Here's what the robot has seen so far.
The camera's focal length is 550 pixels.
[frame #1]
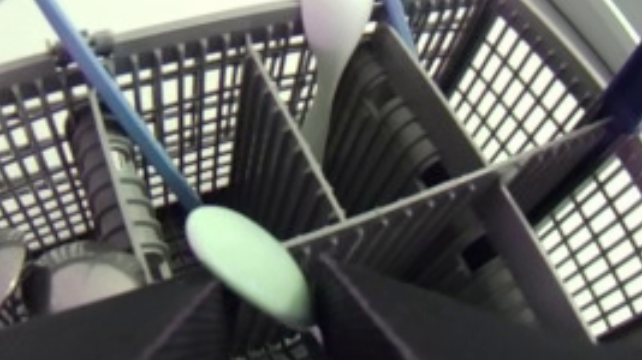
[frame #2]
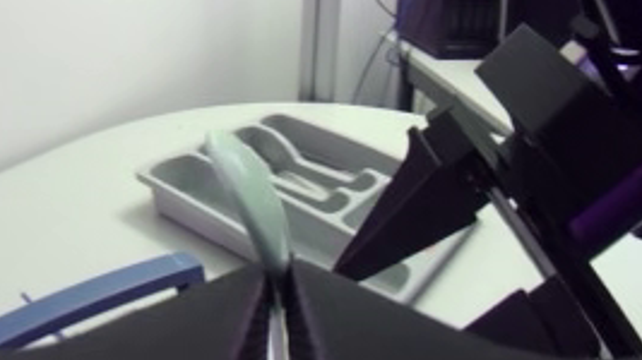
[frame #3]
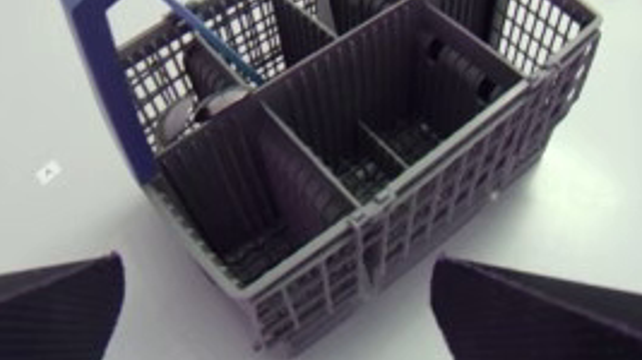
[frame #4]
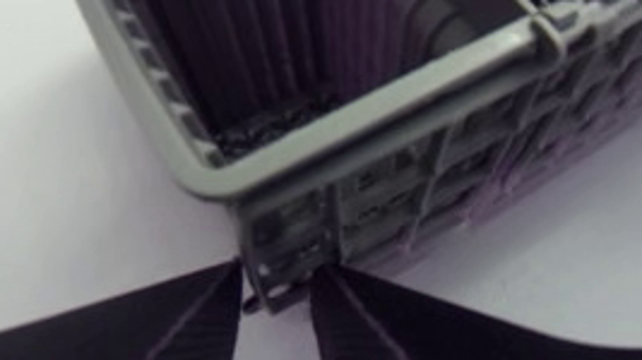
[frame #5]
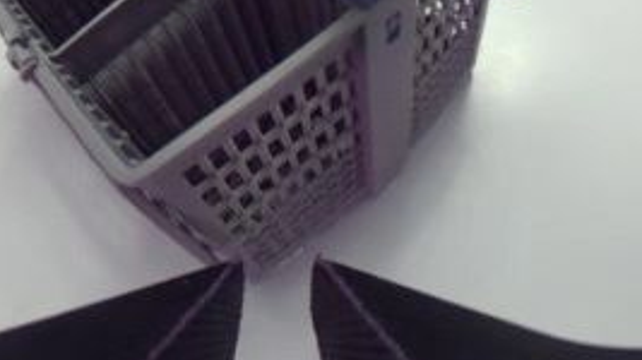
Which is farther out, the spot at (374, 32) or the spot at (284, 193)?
The spot at (284, 193).
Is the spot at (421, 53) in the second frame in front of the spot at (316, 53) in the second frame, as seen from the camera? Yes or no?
No.
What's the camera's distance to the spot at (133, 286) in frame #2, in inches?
Approx. 9.3 in.
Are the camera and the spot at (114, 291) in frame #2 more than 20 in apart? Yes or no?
No.
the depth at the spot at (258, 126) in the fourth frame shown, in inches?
Approx. 7.6 in.
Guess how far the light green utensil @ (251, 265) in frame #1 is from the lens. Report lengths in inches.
Approx. 3.8 in.
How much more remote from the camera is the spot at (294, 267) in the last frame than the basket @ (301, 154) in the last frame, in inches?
Approx. 2.0 in.
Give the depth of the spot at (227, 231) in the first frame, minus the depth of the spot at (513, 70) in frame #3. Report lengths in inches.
-5.9 in.
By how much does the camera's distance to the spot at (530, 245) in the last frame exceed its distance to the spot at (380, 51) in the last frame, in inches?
Approx. 2.4 in.
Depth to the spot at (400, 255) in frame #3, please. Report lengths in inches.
Approx. 10.4 in.
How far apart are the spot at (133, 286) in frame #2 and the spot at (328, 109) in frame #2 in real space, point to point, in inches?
Approx. 32.5 in.
